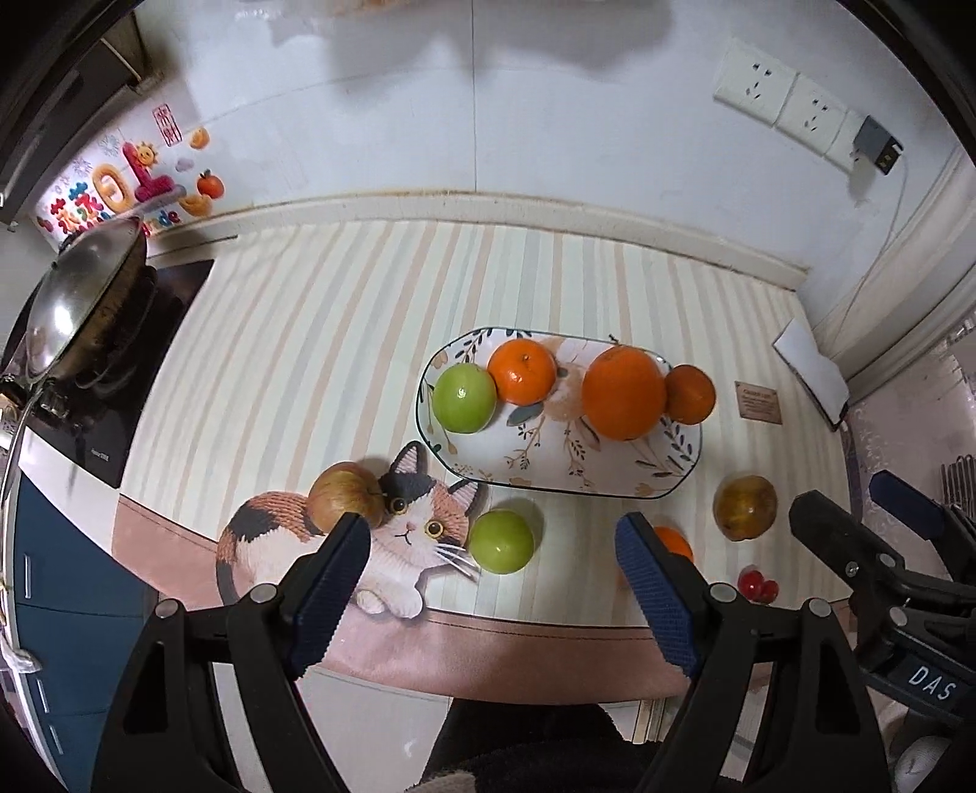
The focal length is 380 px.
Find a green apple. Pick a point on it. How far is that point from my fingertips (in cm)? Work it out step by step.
Where the fingertips would meet: pixel (489, 511), depth ≈ 13.1 cm
Green apple: pixel (464, 398), depth ≈ 31.0 cm
Forward = object depth - fingertip depth = 31.0 - 13.1 = 17.9 cm
Right of the fingertips ≈ -2.1 cm
Down from the fingertips ≈ -4.7 cm
Distance = sqrt(forward^2 + right^2 + down^2) = sqrt(17.9^2 + (-2.1)^2 + (-4.7)^2) = 18.6 cm
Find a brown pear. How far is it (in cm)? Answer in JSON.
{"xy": [746, 508], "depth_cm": 28.0}
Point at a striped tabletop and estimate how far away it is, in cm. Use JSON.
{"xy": [318, 342], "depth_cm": 40.5}
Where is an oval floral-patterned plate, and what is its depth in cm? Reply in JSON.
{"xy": [665, 470], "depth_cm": 33.2}
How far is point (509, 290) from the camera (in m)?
0.43
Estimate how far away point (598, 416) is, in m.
0.31
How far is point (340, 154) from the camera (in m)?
0.39
